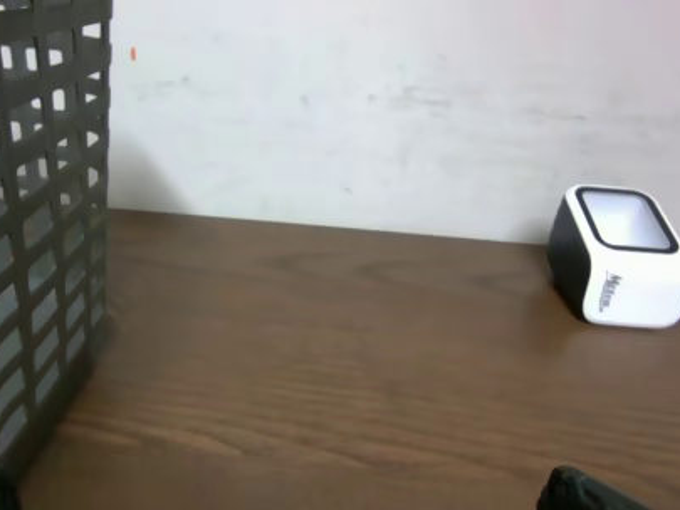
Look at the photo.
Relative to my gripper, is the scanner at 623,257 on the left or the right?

right

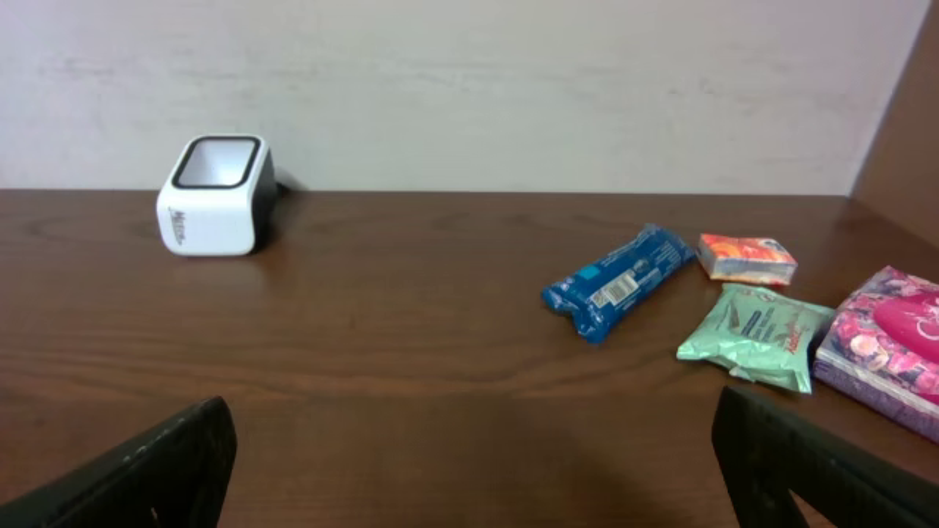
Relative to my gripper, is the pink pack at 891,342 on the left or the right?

right

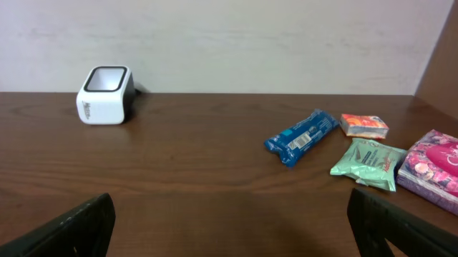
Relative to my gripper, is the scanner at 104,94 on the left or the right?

left

